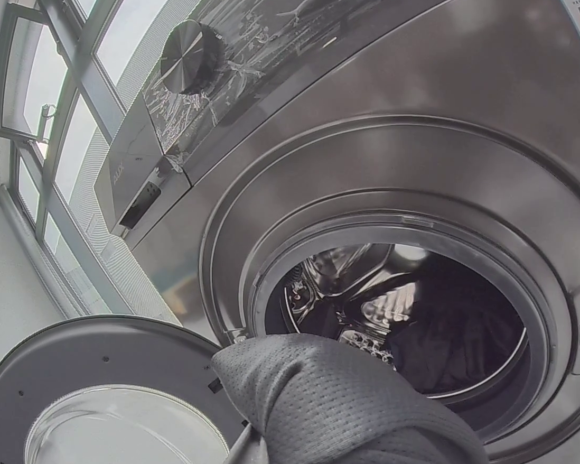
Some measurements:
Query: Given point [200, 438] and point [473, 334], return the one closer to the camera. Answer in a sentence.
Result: That would be point [200, 438].
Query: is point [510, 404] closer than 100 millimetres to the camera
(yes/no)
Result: No
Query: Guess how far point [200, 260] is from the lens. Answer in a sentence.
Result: It's about 306 millimetres away.
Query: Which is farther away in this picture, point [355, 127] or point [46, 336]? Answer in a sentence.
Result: Point [46, 336] is farther.
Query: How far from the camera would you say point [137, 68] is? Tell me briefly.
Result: Somewhere near 1202 millimetres.
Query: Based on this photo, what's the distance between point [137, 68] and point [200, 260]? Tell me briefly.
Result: Best guess: 1427 millimetres.
